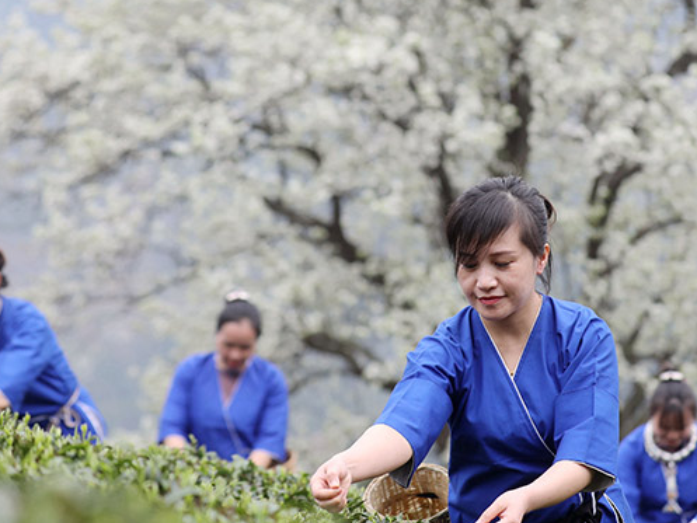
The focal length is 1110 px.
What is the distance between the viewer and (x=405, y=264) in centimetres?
1201

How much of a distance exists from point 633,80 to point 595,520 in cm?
865

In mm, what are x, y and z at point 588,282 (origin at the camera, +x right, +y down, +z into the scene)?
(2545, 224, 11657)

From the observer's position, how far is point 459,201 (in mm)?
3428

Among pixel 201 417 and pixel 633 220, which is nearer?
pixel 201 417

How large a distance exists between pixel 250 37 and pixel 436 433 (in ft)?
27.9

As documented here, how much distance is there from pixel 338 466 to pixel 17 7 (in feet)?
39.8

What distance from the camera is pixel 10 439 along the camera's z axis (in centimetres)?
277

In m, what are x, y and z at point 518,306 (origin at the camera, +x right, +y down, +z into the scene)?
(0.53, 0.14, 3.44)

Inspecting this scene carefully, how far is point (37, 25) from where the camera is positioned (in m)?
14.2

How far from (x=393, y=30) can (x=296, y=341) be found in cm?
383

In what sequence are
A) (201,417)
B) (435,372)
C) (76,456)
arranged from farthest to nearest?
(201,417), (435,372), (76,456)

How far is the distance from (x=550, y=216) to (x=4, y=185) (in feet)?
35.2

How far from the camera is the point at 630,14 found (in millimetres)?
12090

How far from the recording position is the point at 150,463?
228 cm

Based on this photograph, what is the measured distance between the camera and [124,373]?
2521cm

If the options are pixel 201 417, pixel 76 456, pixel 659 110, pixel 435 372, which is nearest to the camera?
pixel 76 456

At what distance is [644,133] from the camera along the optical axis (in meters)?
11.0

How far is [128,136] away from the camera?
39.5 feet

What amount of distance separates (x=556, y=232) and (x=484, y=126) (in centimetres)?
186

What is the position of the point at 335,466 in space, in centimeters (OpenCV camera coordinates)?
(-3, 55, 298)

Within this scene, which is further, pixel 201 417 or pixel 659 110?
pixel 659 110

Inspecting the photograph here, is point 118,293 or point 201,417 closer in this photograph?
point 201,417
